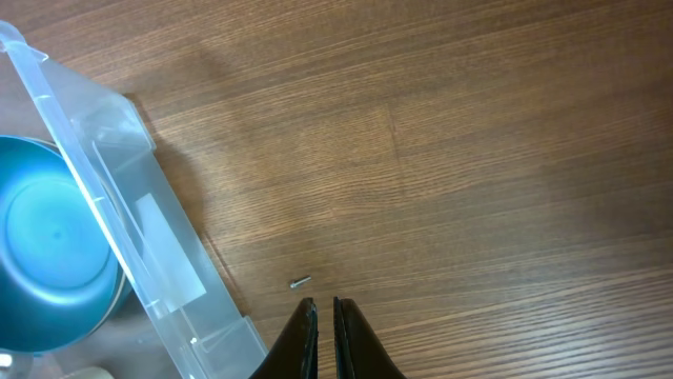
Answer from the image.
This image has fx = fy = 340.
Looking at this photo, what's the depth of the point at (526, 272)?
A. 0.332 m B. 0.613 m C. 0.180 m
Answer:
A
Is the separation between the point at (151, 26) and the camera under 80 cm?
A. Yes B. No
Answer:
A
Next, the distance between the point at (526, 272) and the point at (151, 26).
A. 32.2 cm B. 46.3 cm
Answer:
B
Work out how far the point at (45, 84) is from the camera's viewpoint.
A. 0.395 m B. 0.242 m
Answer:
B
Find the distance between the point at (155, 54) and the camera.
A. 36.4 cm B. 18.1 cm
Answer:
A
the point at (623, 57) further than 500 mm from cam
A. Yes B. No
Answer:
B
